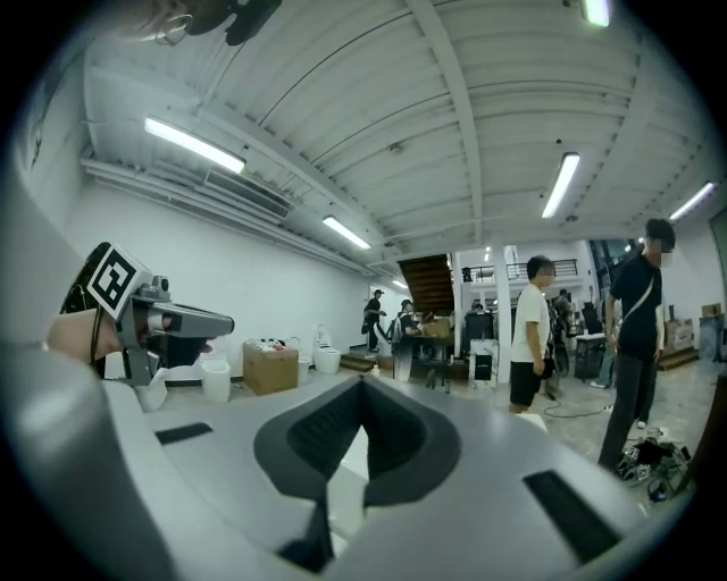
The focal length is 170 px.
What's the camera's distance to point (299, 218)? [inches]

115.0in

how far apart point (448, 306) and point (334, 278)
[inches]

129.0in

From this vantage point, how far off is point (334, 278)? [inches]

174.7in

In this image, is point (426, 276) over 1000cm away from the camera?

no

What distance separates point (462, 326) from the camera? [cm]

347.8cm

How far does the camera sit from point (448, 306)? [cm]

463.9cm

